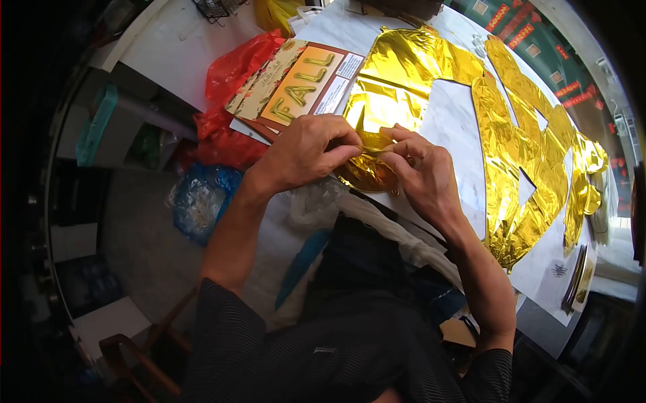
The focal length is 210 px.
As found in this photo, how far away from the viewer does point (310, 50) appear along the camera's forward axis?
28.8cm

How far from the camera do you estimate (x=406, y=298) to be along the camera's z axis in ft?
1.422

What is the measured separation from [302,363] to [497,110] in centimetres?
53.9

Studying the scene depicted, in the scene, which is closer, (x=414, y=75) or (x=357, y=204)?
(x=414, y=75)

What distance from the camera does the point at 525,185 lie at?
0.275 metres

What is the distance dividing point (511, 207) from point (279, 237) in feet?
2.927

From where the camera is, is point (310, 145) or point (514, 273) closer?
point (310, 145)

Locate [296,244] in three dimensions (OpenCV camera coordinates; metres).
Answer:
(-0.158, 0.144, 0.953)

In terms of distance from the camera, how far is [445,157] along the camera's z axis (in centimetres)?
20.3

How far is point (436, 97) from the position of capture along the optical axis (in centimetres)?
28.6

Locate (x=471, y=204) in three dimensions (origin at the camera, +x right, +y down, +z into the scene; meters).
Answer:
(0.239, -0.016, 0.291)

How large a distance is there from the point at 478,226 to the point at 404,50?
354 mm

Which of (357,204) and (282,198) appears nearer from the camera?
(357,204)

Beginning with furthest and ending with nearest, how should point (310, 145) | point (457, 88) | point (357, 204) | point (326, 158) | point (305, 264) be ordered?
1. point (305, 264)
2. point (357, 204)
3. point (457, 88)
4. point (326, 158)
5. point (310, 145)

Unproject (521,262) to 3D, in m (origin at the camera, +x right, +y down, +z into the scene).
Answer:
(0.400, 0.101, 0.283)

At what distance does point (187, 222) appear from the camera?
74.0 centimetres

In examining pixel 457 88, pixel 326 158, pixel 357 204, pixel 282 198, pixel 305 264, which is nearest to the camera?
pixel 326 158

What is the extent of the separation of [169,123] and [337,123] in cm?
81.8

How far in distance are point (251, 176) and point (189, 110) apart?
0.835m

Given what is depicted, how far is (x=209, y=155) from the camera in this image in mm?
680

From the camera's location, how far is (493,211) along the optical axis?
0.931 feet

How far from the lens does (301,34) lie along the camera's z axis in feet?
0.997

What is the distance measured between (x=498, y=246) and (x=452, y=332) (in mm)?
558
